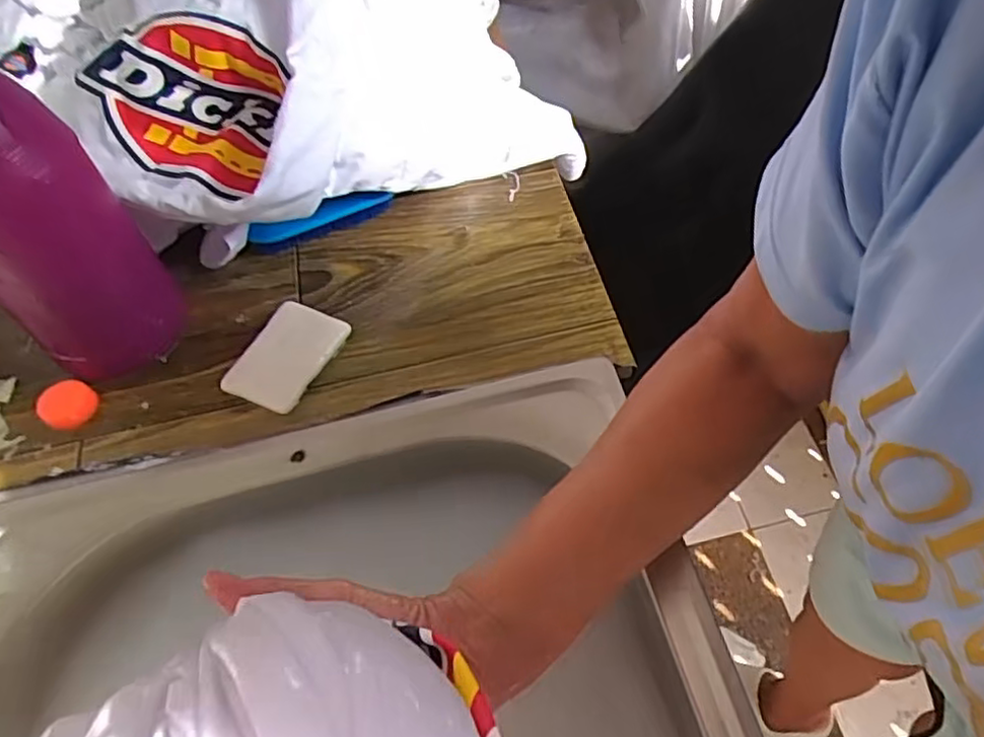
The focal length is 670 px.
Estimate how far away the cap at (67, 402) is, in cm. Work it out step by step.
Edge pixels: (35, 404), (99, 404)
Real span ≈ 4.2 cm
Span in pixels = 99 - 35 = 64 px
Depth = focal length · real span / span in pixels = 670 · 4.2 / 64 = 44.0 cm
